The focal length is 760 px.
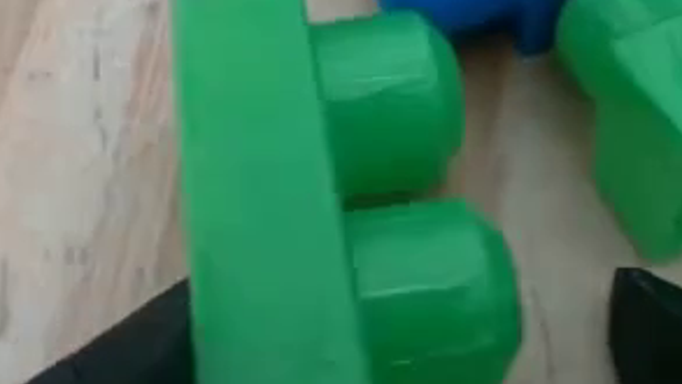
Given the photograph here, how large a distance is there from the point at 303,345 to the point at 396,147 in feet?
0.107

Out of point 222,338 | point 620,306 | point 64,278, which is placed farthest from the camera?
point 64,278

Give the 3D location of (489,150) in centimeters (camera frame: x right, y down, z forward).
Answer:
(2.4, -0.7, 12.1)

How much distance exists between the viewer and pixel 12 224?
13.0 centimetres

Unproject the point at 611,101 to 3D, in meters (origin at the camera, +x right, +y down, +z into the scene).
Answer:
(0.036, -0.012, 0.098)

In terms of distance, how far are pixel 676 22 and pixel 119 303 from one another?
0.091 m

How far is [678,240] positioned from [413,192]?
0.039 metres

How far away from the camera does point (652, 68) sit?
0.089m

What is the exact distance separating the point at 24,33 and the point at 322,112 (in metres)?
0.086

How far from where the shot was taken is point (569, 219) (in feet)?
0.373

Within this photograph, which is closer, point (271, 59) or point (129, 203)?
point (271, 59)

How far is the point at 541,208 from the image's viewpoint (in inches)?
4.55

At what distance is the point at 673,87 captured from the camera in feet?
0.286

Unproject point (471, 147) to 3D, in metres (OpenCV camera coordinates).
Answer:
(0.021, -0.007, 0.122)

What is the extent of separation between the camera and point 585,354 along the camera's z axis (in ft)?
0.345

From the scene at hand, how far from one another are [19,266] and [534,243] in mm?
84

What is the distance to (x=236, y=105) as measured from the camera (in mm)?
92

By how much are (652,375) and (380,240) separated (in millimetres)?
38

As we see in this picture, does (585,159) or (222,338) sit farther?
(585,159)

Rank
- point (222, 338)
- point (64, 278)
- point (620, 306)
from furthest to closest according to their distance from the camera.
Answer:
point (64, 278) > point (620, 306) > point (222, 338)

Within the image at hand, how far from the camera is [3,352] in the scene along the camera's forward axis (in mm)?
120

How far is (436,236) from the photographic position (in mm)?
88

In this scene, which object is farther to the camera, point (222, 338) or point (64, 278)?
point (64, 278)
